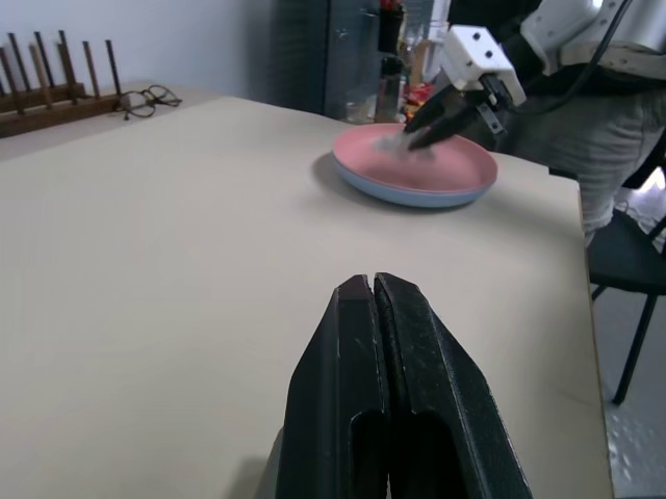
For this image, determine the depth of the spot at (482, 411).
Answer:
6.0 cm
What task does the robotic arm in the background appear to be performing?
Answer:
Handling or wiping dishes.
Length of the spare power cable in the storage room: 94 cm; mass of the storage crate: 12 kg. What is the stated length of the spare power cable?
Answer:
94 cm.
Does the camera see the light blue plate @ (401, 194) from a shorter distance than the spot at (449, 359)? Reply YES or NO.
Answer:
NO
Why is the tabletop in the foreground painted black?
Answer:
The tabletop is not black; it is a pale off-white colour.
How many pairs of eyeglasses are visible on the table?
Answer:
One pair.
